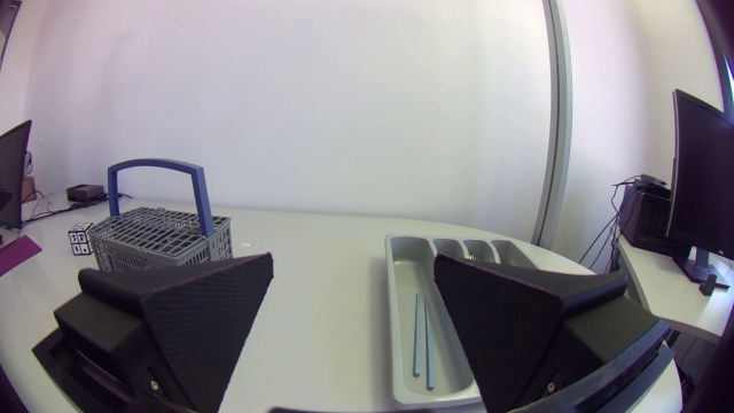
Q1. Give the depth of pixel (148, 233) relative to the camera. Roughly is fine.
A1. ~27 cm.

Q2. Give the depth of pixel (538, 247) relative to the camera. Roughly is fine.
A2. ~58 cm.

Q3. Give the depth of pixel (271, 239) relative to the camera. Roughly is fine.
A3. ~59 cm.

